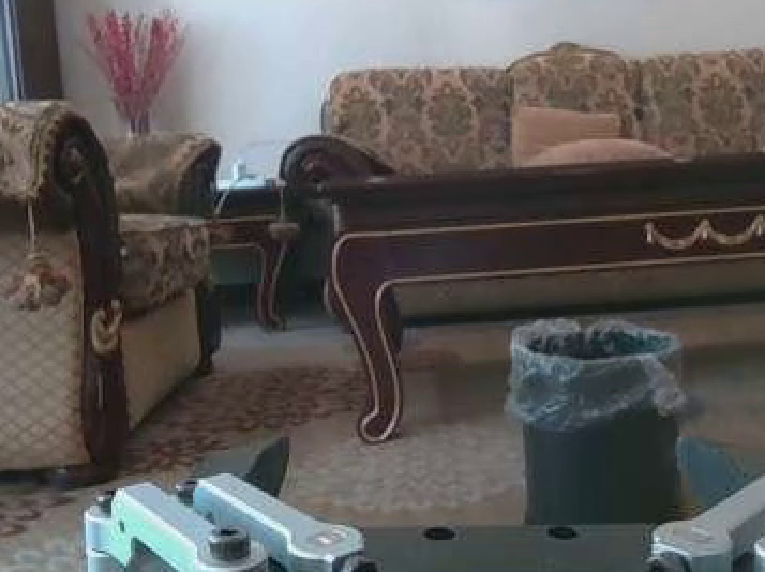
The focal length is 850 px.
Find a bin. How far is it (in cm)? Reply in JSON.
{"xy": [598, 418], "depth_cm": 108.3}
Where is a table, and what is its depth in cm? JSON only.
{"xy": [716, 196], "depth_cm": 164.9}
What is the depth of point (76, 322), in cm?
146.5
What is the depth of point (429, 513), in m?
1.289
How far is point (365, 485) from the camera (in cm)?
142.9
